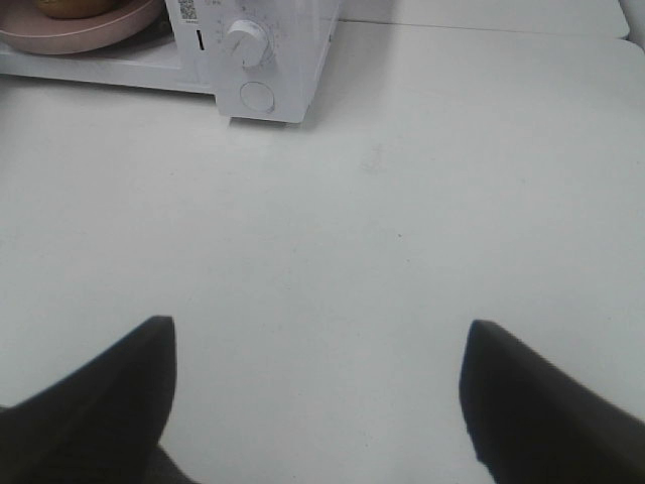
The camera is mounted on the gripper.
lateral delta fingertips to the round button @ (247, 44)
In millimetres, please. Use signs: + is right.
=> -58
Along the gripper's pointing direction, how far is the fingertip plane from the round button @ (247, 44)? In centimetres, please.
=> 36.9
